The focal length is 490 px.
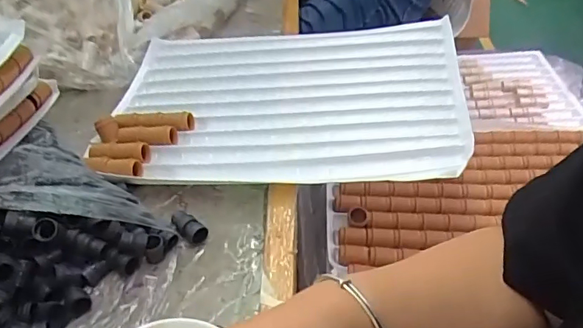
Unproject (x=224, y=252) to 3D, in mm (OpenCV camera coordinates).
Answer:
(-66, 88, 479)

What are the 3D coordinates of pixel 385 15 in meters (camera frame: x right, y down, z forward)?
(0.223, -0.351, 1.152)

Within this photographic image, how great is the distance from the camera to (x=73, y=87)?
69.6cm

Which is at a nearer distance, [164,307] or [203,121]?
[164,307]

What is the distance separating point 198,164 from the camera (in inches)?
21.72

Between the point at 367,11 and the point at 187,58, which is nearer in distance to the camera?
the point at 187,58

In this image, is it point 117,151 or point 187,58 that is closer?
point 117,151

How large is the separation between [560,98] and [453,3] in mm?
523

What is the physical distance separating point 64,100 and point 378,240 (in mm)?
477

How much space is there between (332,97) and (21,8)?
18.57 inches

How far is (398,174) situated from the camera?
0.483m

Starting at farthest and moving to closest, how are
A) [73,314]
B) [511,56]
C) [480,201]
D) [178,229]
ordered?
1. [511,56]
2. [480,201]
3. [178,229]
4. [73,314]

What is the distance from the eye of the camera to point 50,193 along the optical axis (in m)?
0.441

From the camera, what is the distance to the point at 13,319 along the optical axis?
40.6cm

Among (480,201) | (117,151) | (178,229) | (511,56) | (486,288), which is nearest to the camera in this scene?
(486,288)

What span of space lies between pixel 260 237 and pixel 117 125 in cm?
24.2

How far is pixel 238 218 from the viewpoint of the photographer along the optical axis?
0.510 m

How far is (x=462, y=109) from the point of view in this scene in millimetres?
551

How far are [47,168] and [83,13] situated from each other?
0.357m

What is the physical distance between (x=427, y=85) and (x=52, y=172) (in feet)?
1.418

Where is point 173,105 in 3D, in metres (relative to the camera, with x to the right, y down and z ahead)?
(-0.155, -0.077, 0.642)

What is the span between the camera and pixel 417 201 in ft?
2.187

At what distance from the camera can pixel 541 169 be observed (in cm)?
70.6
